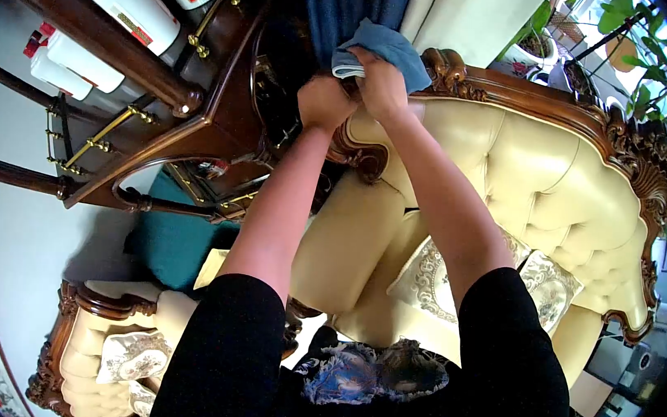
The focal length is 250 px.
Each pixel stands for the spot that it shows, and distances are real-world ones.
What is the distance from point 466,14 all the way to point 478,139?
1.064ft

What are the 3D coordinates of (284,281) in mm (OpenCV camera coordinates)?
(-58, 89, 292)

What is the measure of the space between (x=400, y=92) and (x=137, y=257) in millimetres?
1184

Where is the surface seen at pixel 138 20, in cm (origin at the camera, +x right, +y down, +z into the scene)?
(-23.6, -22.7, 16.9)

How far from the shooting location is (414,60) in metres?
0.387

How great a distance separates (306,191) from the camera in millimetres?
340

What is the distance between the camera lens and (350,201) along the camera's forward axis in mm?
747

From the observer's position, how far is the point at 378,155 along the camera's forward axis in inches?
25.45

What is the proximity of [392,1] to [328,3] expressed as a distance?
0.119 m

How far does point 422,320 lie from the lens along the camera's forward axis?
0.778 meters

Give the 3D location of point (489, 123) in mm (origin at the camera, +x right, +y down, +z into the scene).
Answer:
(409, -213, 536)

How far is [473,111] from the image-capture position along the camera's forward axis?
52.3 centimetres

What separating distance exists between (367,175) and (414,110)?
0.260 metres

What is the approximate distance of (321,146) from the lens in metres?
0.378

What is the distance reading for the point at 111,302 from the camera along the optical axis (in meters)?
0.599

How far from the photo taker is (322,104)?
40.4 centimetres

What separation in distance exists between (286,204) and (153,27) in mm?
303
